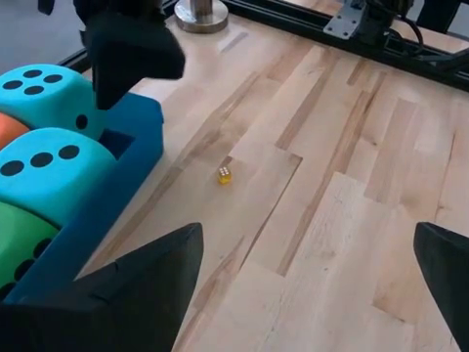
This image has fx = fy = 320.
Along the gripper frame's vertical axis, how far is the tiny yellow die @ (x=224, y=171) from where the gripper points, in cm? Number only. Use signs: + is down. 6.5
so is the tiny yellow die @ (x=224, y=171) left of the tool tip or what yes
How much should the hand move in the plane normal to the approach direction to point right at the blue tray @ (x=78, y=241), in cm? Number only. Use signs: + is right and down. [-19.2, 9.2]
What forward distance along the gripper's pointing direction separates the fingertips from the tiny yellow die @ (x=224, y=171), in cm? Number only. 26.1
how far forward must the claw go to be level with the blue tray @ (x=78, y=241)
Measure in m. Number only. 0.147
